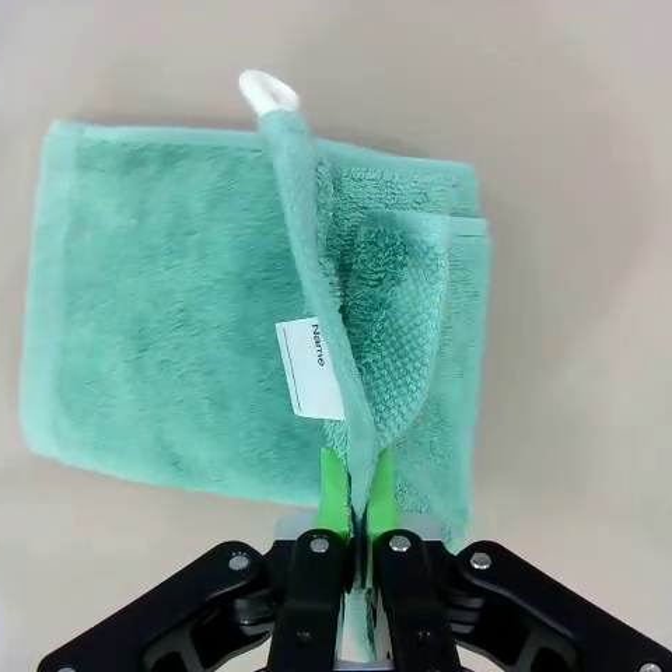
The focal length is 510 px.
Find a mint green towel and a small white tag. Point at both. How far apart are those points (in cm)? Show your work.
Mint green towel: pixel (182, 238), depth ≈ 22.3 cm
Small white tag: pixel (314, 385), depth ≈ 13.8 cm
Difference in the image plane ≈ 8.9 cm
Depth difference = 22.3 − 13.8 = 8.5 cm
Total distance = √(difference in the image plane² + depth difference²) = √(8.9² + 8.5²) = 12.3 cm
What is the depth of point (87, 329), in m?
0.23
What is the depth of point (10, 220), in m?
0.22
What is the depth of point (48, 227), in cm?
22.0
